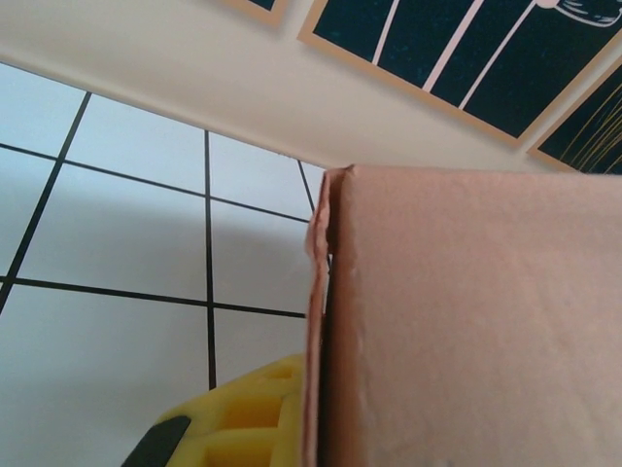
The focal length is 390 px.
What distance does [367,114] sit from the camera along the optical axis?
42.8 cm

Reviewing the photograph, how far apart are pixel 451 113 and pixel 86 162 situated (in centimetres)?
38.1

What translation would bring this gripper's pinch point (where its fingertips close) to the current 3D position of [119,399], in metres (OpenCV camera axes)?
(-0.087, 0.040, 0.078)

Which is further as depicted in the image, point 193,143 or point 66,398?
point 193,143

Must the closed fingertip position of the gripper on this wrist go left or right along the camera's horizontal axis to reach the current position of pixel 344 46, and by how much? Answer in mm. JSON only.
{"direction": "right", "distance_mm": 33}

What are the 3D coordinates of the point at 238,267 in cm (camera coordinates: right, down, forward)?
(-4.8, 2.1, 26.3)

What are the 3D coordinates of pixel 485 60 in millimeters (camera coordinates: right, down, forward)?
(189, -188, 409)

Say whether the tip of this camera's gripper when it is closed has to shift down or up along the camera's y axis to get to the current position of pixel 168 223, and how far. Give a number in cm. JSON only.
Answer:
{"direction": "up", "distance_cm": 4.3}

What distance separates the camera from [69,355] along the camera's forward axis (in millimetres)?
175

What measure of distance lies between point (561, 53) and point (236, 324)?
1.483 ft

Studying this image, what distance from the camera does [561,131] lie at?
0.501 metres

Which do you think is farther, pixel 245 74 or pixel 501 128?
pixel 501 128

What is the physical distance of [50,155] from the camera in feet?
0.826

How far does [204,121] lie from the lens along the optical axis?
388 millimetres

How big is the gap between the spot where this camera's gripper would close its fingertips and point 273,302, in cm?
16.5

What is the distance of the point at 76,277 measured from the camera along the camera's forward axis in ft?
0.663

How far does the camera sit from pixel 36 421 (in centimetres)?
15.3

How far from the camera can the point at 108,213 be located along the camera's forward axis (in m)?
0.241

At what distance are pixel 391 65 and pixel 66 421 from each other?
39.1 centimetres

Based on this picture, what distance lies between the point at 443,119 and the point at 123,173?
1.161 ft

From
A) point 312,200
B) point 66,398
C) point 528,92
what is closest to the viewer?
point 66,398

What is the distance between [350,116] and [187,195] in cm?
21.8

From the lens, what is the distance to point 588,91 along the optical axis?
18.28 inches

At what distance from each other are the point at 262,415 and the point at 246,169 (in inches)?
11.79

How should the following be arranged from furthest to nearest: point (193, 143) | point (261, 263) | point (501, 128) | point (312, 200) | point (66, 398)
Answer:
point (501, 128), point (312, 200), point (193, 143), point (261, 263), point (66, 398)

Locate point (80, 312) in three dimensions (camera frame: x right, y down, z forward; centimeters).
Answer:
(-11.5, 3.9, 19.1)

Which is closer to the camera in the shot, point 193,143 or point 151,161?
point 151,161
